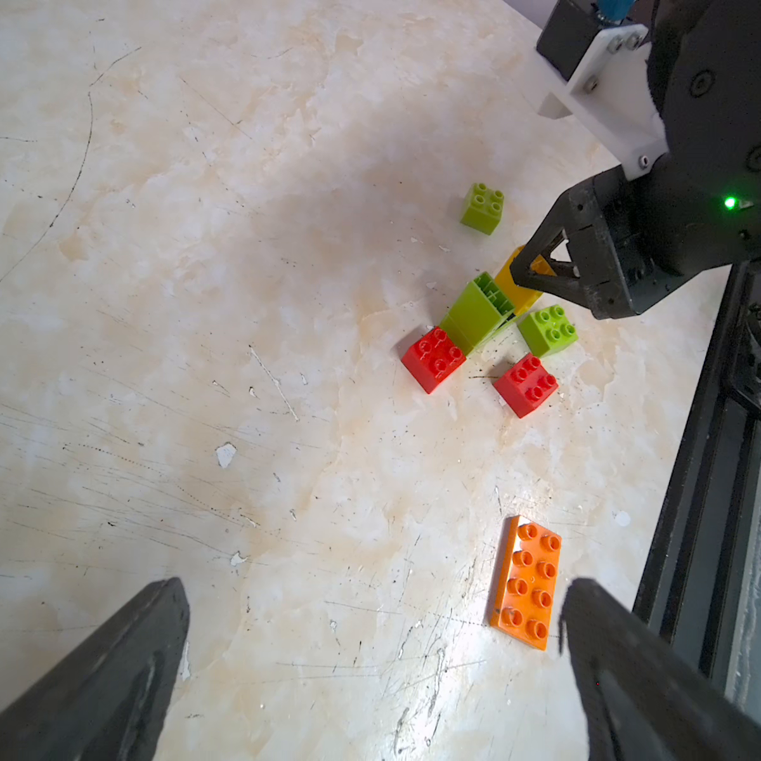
Query: To tow the narrow lime-green brick at (546, 328) closer to the centre of the photo, which side of it should the rope be tied to, right or left?
1) right
2) left
Result: 2
Query: Which gripper side, left or right, should face away from the narrow lime-green brick at (546, 328) for a sideways push, as the camera sees it?
1) left
2) right
Result: 1
